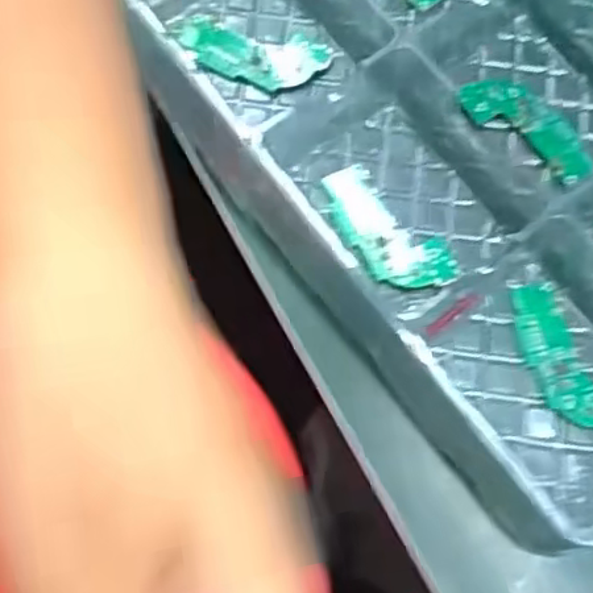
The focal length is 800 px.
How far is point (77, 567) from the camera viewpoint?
0.133 metres

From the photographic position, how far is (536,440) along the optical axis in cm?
29.2

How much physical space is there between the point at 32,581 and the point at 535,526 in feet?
0.614

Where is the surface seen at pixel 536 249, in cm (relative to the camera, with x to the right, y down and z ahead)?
(9.5, -1.9, 31.0)

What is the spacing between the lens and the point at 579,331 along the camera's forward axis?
303 mm

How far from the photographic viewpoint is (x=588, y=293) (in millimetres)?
306

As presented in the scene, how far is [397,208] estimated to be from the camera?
32.3cm

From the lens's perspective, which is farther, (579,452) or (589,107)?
(589,107)

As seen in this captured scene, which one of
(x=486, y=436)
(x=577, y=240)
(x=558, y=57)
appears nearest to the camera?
(x=486, y=436)

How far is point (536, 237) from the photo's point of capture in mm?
310

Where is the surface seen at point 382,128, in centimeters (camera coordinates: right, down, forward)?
(3.6, -7.1, 33.2)

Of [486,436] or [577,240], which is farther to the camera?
[577,240]

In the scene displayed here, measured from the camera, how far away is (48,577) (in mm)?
132

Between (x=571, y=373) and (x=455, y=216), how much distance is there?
0.077 metres

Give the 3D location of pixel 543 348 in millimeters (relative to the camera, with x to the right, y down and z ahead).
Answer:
(95, 20, 301)

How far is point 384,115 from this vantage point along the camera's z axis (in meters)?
0.332

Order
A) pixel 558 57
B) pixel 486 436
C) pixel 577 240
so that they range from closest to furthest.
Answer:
pixel 486 436
pixel 577 240
pixel 558 57

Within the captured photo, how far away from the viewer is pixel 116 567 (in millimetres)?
134

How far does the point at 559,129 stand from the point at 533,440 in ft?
0.432

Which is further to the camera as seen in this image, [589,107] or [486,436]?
[589,107]

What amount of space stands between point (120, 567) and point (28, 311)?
49mm

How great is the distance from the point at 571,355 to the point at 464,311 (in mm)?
44
